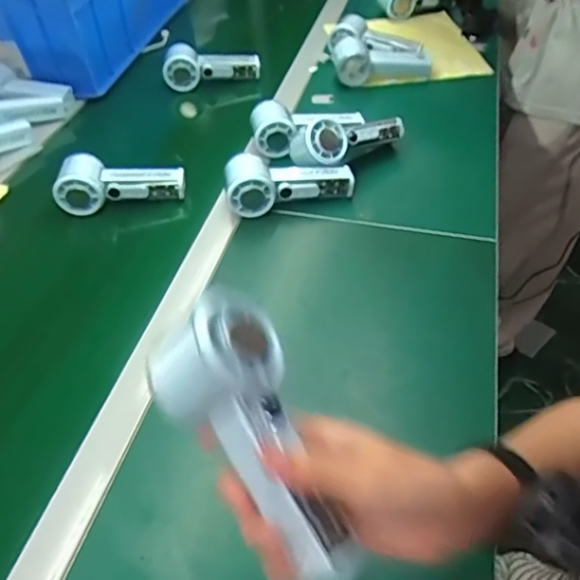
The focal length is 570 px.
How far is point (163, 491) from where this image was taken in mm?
444

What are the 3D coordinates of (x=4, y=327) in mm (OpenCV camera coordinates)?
(-420, 55, 834)

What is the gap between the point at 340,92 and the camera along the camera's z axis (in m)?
1.05

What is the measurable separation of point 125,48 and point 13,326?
535 mm

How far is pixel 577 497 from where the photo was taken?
1.049 feet

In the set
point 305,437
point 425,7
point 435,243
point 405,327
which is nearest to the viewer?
point 305,437

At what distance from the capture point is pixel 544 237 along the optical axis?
3.715 feet

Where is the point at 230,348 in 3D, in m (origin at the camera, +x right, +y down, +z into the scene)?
(-0.031, 0.030, 0.294)

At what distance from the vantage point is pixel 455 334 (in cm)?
76.3

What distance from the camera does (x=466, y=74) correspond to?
0.97 m

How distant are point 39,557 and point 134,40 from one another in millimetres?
929

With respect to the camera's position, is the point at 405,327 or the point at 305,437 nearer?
the point at 305,437

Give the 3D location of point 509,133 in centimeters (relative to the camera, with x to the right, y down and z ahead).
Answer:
(36.3, -26.0, 93.8)

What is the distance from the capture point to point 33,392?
0.87 meters

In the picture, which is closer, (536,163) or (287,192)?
(287,192)

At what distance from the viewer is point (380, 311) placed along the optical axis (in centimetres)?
75.6

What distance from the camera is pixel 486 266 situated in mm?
693

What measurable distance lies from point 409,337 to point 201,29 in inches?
45.04

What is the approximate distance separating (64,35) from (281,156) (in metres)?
0.42

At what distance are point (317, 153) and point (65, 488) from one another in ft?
1.53

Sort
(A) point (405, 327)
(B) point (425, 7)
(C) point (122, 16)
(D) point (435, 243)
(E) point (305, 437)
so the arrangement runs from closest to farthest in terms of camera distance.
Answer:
(E) point (305, 437), (D) point (435, 243), (A) point (405, 327), (C) point (122, 16), (B) point (425, 7)

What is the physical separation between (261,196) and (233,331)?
39.3cm

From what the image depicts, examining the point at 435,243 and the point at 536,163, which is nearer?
the point at 435,243
